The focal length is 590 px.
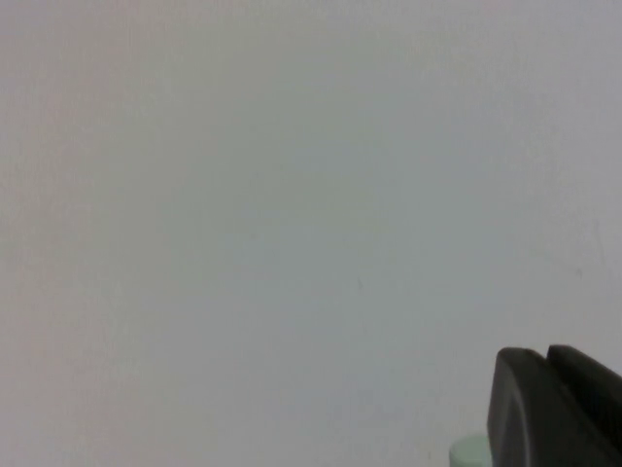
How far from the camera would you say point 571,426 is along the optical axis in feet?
0.29

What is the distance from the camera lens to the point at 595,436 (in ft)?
0.28
